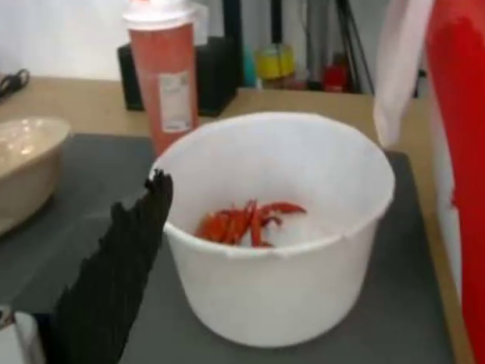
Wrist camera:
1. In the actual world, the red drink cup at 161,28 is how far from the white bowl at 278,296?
28.2 cm
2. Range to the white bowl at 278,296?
29.6 cm
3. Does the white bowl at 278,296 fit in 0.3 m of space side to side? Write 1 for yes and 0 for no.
1
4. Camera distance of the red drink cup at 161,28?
43.5 cm
